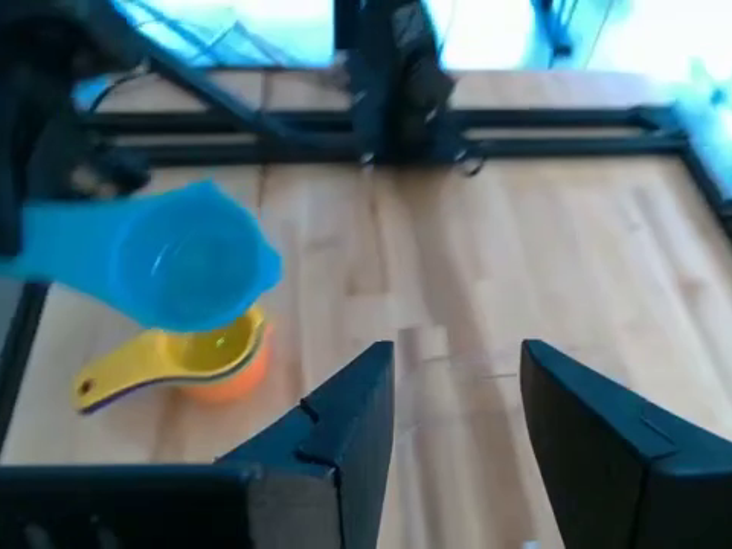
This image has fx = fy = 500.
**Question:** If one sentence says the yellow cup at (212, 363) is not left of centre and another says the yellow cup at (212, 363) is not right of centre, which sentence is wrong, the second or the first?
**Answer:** the first

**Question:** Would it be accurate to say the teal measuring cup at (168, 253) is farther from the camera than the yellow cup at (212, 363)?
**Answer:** no

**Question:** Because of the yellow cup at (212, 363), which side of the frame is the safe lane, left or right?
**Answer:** right

